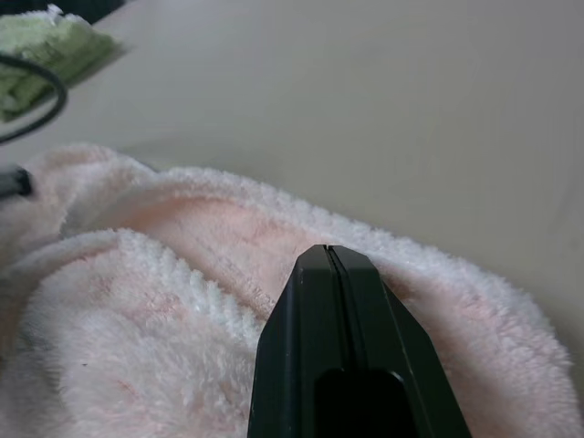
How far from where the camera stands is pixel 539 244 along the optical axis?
0.335 ft

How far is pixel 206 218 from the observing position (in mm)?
126

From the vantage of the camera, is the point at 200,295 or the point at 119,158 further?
the point at 119,158

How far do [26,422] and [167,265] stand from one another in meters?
0.054

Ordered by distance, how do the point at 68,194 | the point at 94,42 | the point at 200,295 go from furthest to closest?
1. the point at 94,42
2. the point at 68,194
3. the point at 200,295

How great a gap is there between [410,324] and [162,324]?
6.4 cm

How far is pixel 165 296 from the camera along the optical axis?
10.3 centimetres

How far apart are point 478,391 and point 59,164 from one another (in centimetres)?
20.5

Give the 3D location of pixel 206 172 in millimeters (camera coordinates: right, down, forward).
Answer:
(-30, -17, 132)

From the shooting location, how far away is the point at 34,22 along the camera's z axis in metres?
0.383

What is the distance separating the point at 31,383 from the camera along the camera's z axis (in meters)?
0.099

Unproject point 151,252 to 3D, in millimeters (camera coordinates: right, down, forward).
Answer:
(-45, 11, 117)

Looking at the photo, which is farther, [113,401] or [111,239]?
[111,239]

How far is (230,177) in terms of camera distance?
12.7cm

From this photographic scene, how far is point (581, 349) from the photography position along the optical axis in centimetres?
7.3

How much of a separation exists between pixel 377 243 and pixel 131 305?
73 mm

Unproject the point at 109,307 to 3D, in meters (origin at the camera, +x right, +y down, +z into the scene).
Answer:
(-0.053, 0.026, 0.105)

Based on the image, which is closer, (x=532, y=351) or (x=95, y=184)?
(x=532, y=351)

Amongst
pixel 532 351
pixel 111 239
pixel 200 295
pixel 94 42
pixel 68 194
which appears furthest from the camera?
pixel 94 42

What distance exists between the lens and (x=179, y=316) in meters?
0.096

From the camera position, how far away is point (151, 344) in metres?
0.090

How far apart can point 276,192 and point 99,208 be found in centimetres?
7.8

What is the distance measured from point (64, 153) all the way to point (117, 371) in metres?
0.146
